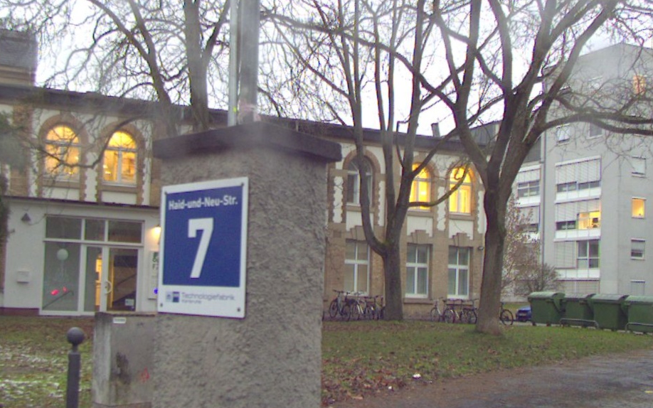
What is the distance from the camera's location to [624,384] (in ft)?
32.7

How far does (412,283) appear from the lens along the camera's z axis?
31272 mm

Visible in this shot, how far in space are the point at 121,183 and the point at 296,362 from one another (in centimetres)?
1721

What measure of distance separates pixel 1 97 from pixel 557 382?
2129 cm

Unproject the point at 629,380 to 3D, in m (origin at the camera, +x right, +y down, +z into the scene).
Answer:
(4.33, 2.46, 10.47)

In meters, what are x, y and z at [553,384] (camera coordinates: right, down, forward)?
(3.05, 2.35, 9.70)

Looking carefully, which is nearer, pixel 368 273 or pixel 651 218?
pixel 368 273

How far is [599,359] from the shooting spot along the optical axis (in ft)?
44.3

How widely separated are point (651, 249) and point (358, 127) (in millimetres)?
40023

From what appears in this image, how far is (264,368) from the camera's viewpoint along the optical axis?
969cm

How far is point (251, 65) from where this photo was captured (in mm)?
2878

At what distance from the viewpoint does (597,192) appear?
57216mm

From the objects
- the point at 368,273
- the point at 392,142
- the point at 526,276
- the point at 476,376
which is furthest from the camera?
the point at 526,276

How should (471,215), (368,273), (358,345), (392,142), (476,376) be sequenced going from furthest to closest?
(471,215) → (368,273) → (392,142) → (358,345) → (476,376)

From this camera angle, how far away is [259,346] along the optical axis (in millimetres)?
12616

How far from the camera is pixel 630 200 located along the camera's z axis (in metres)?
55.6

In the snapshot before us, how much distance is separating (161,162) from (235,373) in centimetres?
1833

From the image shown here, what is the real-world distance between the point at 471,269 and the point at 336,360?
21.6 meters

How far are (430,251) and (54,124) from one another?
644 inches

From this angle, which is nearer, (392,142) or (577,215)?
(392,142)

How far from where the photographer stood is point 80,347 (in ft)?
13.0

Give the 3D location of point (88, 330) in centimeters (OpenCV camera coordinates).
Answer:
(-135, 69, 388)

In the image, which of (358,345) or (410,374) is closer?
(410,374)
